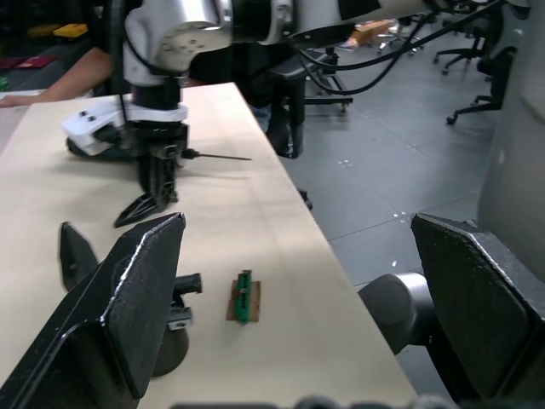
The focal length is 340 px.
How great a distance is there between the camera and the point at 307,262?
33.4 centimetres

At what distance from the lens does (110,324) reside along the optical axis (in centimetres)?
5.8

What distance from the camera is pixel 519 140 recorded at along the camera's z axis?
232 mm

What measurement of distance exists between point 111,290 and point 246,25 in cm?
31.4

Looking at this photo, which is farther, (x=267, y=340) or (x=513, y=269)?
(x=267, y=340)

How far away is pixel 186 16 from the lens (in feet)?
0.935

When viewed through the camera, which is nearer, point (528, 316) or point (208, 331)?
point (528, 316)

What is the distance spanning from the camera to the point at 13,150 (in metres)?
0.512

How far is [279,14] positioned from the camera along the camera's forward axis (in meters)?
0.310

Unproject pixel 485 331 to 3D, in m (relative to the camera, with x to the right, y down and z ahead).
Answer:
(0.045, 0.027, 0.068)

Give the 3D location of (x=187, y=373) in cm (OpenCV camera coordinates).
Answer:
(-6.2, 12.9, 24.9)

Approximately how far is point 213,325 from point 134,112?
233mm

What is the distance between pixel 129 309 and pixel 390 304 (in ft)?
1.309

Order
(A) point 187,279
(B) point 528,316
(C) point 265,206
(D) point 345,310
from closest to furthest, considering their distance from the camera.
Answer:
1. (B) point 528,316
2. (A) point 187,279
3. (D) point 345,310
4. (C) point 265,206

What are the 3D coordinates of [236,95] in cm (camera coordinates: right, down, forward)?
(-6.6, -20.7, 65.4)

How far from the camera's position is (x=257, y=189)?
16.90 inches

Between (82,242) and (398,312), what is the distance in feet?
1.140

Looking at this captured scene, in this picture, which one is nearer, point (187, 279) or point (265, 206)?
point (187, 279)

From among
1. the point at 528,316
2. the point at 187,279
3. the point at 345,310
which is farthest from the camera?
the point at 345,310

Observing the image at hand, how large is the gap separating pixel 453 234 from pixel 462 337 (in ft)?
0.077

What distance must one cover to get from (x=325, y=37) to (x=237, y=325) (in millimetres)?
280

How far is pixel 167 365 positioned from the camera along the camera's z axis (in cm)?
24.3

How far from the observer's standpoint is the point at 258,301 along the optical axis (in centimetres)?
29.4
